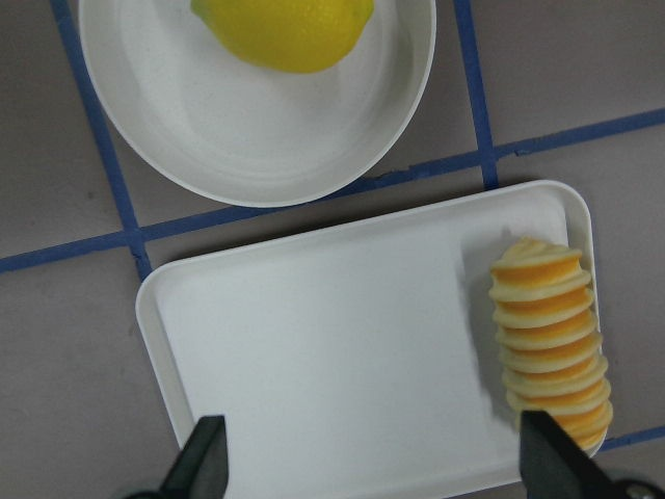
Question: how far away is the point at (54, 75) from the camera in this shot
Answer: approx. 299 mm

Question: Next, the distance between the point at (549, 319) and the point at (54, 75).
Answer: approx. 343 mm

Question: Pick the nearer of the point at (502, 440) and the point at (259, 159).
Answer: the point at (259, 159)

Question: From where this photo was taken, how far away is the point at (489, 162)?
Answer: approx. 322 mm

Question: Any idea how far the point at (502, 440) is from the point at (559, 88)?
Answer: approx. 257 mm

